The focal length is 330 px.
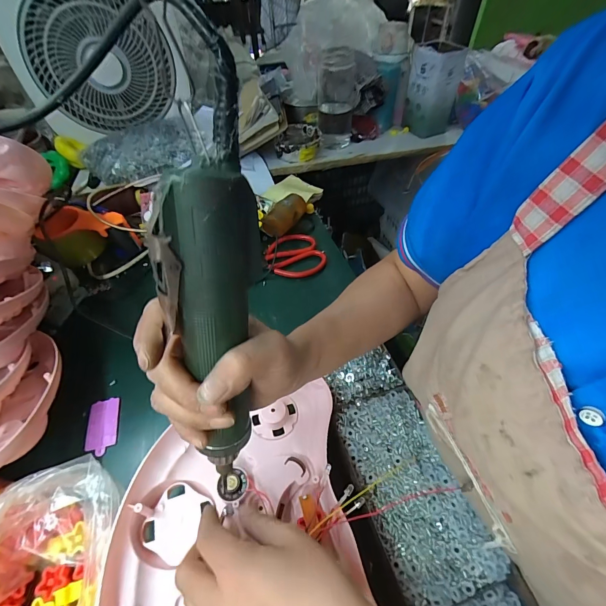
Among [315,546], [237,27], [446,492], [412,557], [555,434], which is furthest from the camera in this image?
[237,27]

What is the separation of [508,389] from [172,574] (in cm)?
31.3

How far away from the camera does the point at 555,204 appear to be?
0.627ft

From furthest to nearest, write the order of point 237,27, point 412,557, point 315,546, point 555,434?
point 237,27
point 412,557
point 315,546
point 555,434

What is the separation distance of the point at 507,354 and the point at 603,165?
113 millimetres

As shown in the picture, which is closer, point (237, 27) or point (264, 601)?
point (264, 601)

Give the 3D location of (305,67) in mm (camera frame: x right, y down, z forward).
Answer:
(6, -493, 695)

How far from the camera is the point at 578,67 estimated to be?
0.597 feet

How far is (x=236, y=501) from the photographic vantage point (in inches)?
12.27

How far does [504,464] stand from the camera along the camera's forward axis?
0.20m

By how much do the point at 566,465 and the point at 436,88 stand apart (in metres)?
0.82

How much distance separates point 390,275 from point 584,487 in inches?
9.54

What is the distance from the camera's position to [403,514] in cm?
31.7

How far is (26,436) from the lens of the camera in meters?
0.34

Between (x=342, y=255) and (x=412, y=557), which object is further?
(x=342, y=255)

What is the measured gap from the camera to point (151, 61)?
0.71 metres

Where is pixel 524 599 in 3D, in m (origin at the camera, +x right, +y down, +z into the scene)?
(0.187, 0.251, 0.280)

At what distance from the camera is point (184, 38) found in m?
0.98

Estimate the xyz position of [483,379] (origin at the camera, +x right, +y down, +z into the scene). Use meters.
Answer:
(0.117, 0.050, 0.214)

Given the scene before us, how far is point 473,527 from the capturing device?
304mm

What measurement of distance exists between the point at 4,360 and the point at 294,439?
333mm

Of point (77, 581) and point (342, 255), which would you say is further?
point (342, 255)

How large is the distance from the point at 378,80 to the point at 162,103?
0.49m
